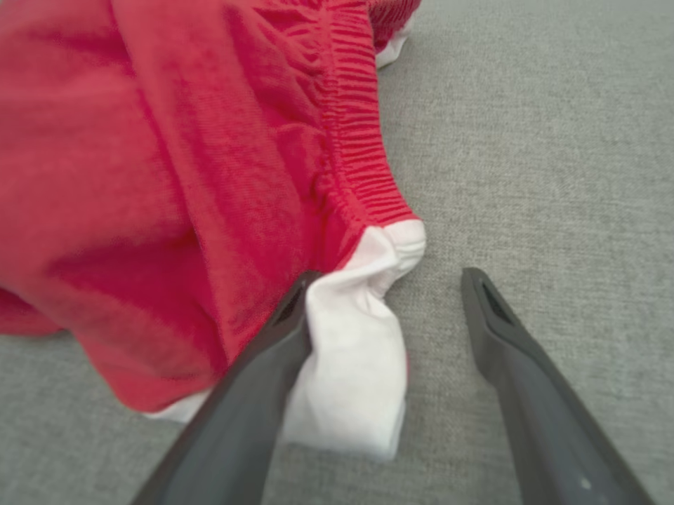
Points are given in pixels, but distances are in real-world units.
| distance from the spot at pixel <400, 78> to the spot at pixel <445, 420> | 6 inches |
| the spot at pixel <626, 418> depth estimate | 3 inches |
| the spot at pixel <447, 464> → the spot at pixel <208, 275> length | 3 inches |
| depth to the spot at pixel <541, 422> | 2 inches |
| distance the spot at pixel <626, 418> to the spot at pixel <83, 423> | 6 inches |
